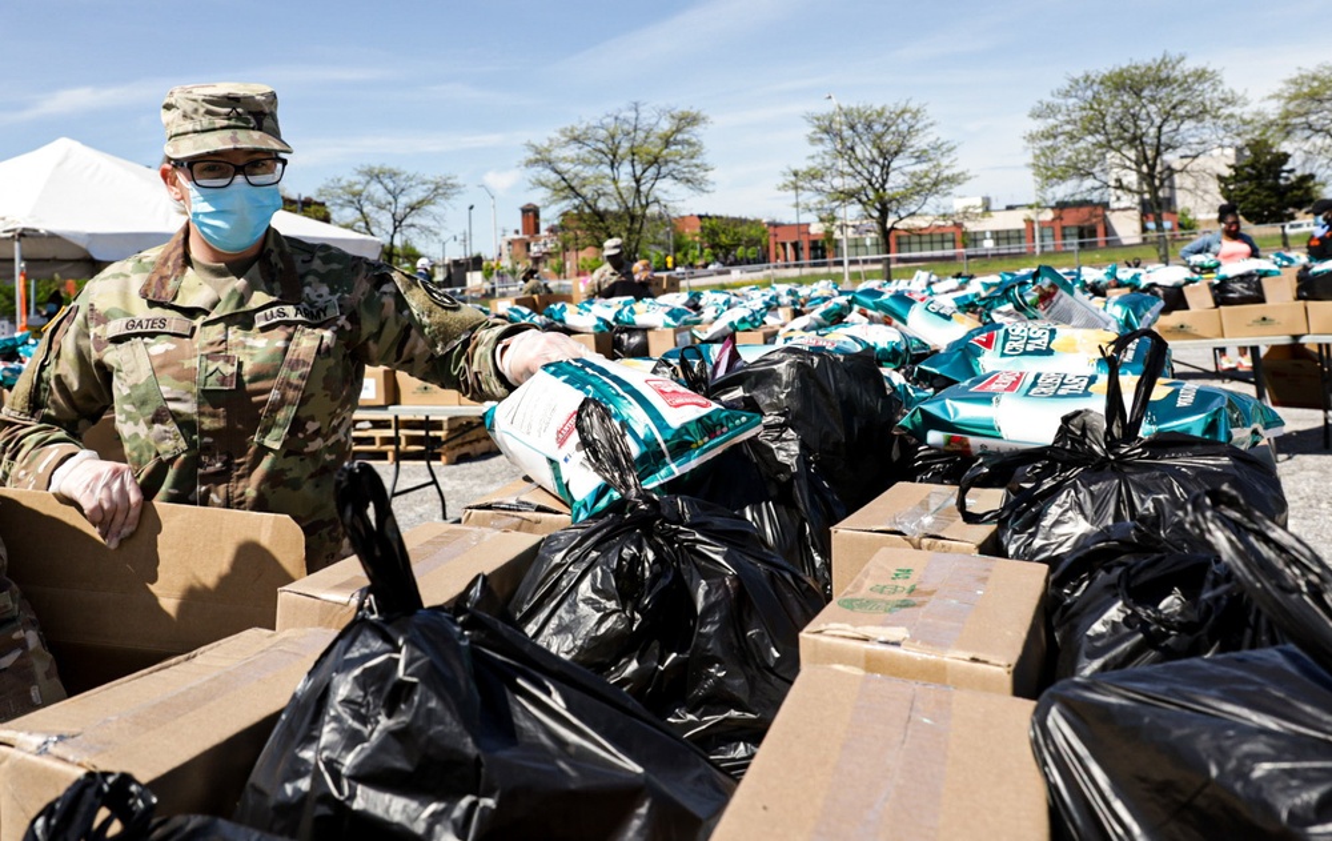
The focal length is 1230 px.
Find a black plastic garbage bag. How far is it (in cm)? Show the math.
Location: (671, 605)
Edge pixels: (578, 411), (775, 715)
Apparent size = sqrt((775 - 578)**2 + (715 - 411)**2) = 362 px
True size ~ 37.1 cm
Distance from the camera = focal length * true size / apparent size = 1230 * 37.1 / 362 = 126.1 cm
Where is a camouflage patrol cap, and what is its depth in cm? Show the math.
Location: (220, 119)
Edge pixels: (163, 120), (276, 117)
Apparent size = sqrt((276 - 163)**2 + (120 - 117)**2) = 113 px
True size ~ 15.1 cm
Distance from the camera = focal length * true size / apparent size = 1230 * 15.1 / 113 = 164.4 cm
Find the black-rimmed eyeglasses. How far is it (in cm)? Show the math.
Location: (229, 171)
Edge pixels: (172, 165), (285, 168)
Apparent size = sqrt((285 - 172)**2 + (168 - 165)**2) = 113 px
True size ~ 15.4 cm
Distance from the camera = focal length * true size / apparent size = 1230 * 15.4 / 113 = 167.6 cm
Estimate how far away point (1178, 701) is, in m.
0.858
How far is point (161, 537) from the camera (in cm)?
139.7
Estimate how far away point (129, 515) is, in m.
1.405
